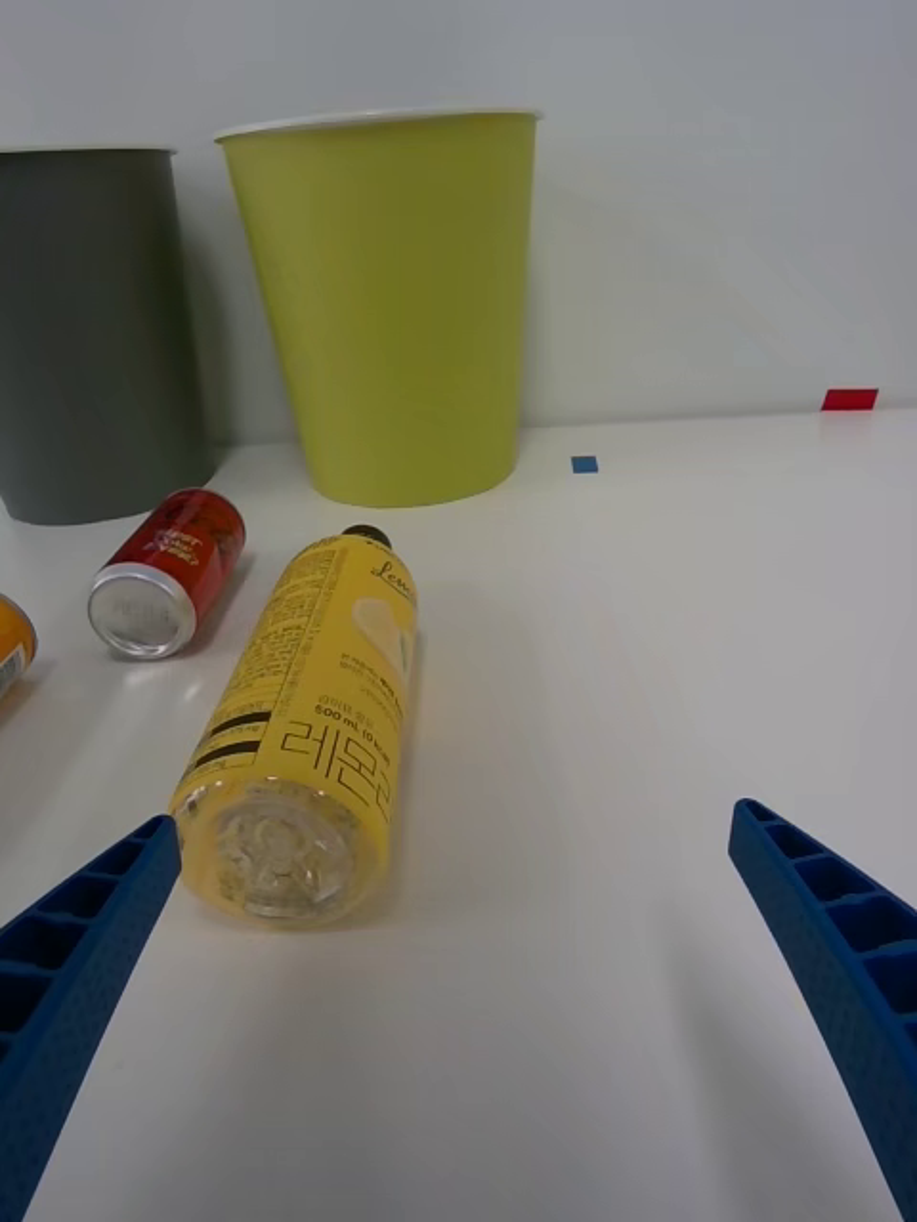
Judging by the image, how wide do you think the yellow-labelled plastic bottle is, in mm?
Around 62 mm, I'd say.

Judging by the image, how wide do you think the red can is, in mm?
Around 52 mm, I'd say.

Which has the larger depth value, the yellow-labelled plastic bottle or the light green bin at pixel (390, 304)?
My answer is the light green bin.

Which has the lower depth value, the red can or the gray bin at pixel (88, 344)?
I'd say the red can.

